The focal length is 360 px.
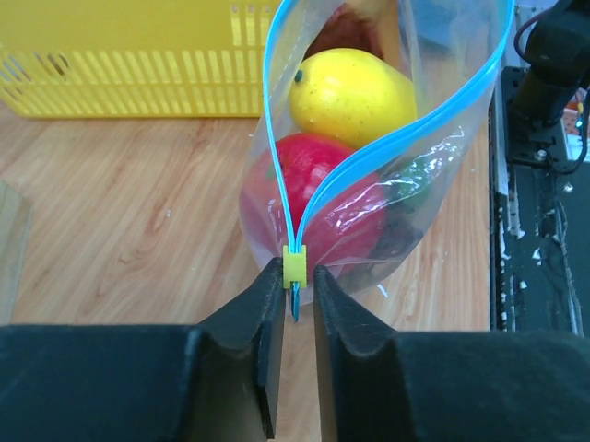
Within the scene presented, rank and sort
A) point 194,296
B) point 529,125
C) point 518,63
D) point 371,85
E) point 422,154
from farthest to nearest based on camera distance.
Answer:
1. point 518,63
2. point 529,125
3. point 194,296
4. point 371,85
5. point 422,154

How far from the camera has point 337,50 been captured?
0.684ft

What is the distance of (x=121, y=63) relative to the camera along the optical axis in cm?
40.6

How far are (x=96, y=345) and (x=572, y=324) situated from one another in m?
0.416

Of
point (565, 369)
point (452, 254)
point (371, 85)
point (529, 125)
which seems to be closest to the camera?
point (565, 369)

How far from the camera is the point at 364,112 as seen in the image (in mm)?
200

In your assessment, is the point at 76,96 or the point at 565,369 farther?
the point at 76,96

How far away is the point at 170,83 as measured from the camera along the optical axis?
0.433 metres

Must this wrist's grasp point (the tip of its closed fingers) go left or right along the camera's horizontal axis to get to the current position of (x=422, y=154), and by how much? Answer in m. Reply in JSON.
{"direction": "right", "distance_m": 0.055}

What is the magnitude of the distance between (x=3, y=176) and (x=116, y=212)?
0.168 meters

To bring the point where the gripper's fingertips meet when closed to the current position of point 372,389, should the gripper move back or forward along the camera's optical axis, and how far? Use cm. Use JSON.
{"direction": "back", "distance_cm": 10.5}

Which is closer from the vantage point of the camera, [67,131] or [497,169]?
[497,169]

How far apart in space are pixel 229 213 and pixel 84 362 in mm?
384

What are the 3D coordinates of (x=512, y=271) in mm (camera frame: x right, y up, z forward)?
(218, -48, 368)

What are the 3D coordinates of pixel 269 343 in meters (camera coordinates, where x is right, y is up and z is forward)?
(-0.007, -0.026, 0.079)

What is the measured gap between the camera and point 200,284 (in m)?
0.362

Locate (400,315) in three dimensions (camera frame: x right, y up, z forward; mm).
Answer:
(95, -87, 343)

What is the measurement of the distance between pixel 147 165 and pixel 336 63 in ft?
1.076

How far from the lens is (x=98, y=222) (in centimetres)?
40.4

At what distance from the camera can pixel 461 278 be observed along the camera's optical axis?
363 millimetres

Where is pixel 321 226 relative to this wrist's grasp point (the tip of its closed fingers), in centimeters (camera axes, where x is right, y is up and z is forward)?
(0.9, 1.7, 0.3)

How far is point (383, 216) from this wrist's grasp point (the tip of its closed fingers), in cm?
4.6

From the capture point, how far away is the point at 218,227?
399 mm

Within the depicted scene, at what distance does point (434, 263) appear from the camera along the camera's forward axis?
37.3 centimetres

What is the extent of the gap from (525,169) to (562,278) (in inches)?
5.81

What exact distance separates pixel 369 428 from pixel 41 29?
19.09 inches
